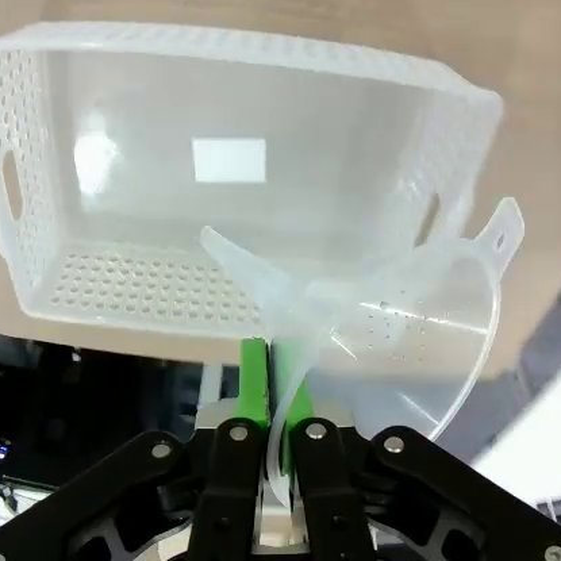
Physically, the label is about 2 inches in length.
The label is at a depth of 13 inches.
